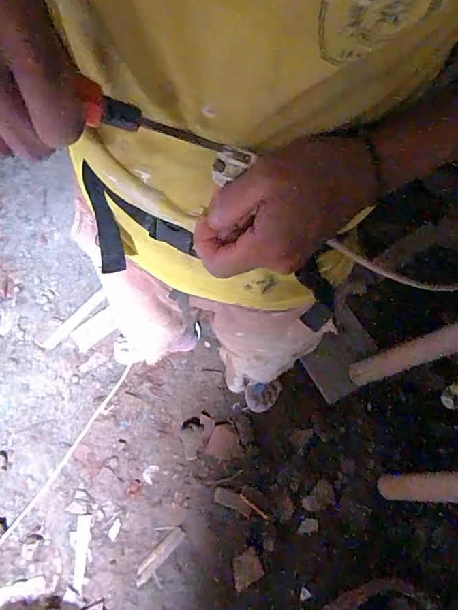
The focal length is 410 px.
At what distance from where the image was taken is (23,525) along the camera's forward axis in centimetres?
96.1

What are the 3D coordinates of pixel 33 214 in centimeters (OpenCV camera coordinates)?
(-61.9, -28.9, 129.5)

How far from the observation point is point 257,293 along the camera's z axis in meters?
0.391

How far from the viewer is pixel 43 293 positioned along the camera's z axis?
1.229 m

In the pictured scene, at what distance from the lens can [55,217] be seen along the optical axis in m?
1.297

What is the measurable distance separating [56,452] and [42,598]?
0.305 metres

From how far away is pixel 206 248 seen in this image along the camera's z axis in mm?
277

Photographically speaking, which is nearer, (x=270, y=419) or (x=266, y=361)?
(x=266, y=361)

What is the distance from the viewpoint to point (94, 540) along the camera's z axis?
3.151 feet

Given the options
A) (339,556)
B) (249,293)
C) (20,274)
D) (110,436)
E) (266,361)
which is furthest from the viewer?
(20,274)

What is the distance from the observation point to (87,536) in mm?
963

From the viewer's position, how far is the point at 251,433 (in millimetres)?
1068

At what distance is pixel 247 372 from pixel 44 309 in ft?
2.689

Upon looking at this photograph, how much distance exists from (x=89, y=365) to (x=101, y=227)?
0.831m

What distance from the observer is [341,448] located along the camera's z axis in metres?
1.049

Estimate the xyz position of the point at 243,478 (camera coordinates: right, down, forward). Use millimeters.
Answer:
(36, 432, 1025)

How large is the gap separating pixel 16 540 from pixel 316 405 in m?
0.789

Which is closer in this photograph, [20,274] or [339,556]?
[339,556]

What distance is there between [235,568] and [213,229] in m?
0.930

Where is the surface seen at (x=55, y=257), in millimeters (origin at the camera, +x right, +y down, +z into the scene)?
(-536, -149, 1264)

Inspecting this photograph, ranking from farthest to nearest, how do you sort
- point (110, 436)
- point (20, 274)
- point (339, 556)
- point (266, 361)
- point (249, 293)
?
point (20, 274) → point (110, 436) → point (339, 556) → point (266, 361) → point (249, 293)

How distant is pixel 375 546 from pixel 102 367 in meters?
0.803

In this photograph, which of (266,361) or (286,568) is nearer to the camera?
(266,361)
